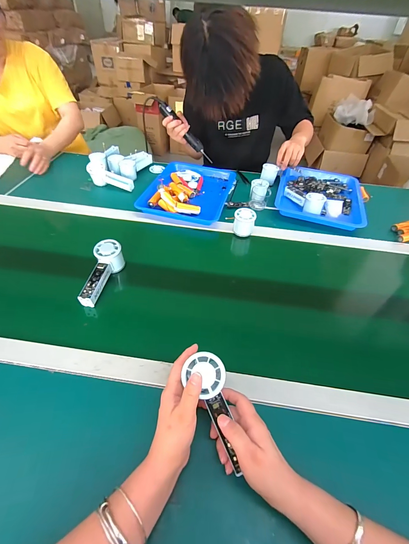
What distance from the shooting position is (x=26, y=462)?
1.159 ft

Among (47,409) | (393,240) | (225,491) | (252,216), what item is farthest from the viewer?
(393,240)

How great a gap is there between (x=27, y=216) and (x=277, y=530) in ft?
4.803

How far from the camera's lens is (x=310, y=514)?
0.897 ft

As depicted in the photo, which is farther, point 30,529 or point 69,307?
point 69,307

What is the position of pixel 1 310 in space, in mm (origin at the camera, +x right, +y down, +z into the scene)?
(-563, 107, 701)

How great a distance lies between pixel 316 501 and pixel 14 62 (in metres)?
1.569

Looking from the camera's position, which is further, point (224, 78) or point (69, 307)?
point (69, 307)

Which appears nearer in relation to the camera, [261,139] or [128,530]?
[128,530]

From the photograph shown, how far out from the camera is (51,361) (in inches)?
17.27

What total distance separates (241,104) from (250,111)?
242 mm

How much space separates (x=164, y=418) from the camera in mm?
321

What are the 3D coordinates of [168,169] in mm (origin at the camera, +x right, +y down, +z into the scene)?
(-134, -381, 936)

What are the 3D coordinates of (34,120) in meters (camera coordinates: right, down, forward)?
(-0.729, -0.652, 1.086)

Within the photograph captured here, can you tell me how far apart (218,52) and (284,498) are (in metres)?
1.010

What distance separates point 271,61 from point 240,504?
1282mm

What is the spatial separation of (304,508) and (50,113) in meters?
1.473

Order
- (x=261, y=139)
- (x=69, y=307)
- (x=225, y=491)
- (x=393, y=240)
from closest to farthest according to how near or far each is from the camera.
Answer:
(x=225, y=491)
(x=393, y=240)
(x=69, y=307)
(x=261, y=139)

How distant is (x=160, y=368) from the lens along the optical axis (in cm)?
43.3

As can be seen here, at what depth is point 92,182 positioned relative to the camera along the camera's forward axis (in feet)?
2.885

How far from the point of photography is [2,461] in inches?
13.35

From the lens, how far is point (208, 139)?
3.817ft

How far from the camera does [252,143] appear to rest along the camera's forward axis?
1.125m
